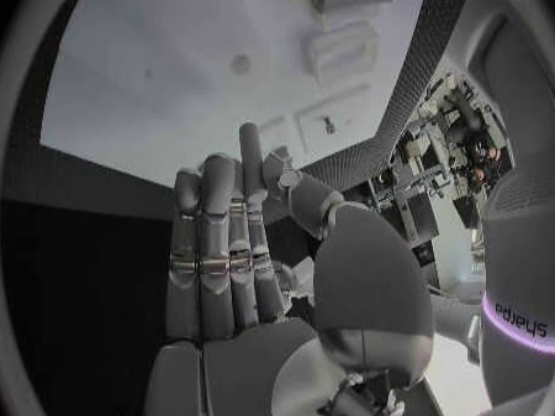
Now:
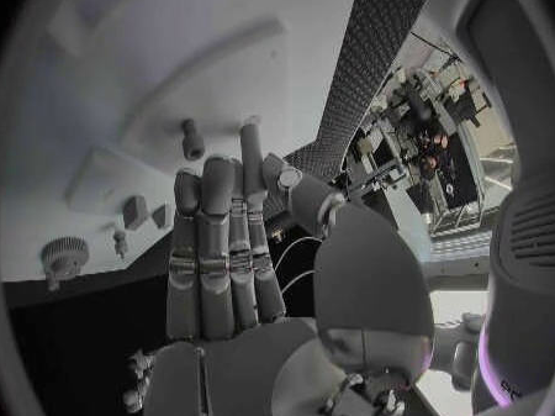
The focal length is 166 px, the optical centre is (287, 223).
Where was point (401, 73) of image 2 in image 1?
[451, 80]
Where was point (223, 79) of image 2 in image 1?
[343, 79]
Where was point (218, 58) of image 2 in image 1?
[345, 69]
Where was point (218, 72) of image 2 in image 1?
[342, 75]
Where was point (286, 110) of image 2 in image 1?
[365, 103]
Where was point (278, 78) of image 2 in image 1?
[366, 84]
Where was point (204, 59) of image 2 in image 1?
[339, 68]
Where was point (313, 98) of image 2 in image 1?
[381, 97]
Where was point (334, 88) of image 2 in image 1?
[394, 92]
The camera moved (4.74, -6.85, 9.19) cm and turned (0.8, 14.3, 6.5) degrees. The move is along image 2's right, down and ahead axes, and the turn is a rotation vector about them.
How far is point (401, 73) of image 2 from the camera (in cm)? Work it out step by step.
Match in image 1: (451, 80)
Lens distortion: too large to triangulate
Depth by eye ≈ 134.4 cm
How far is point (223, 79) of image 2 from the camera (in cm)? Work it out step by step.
Match in image 1: (343, 79)
Lens distortion: too large to triangulate
Depth by eye ≈ 8.3 cm
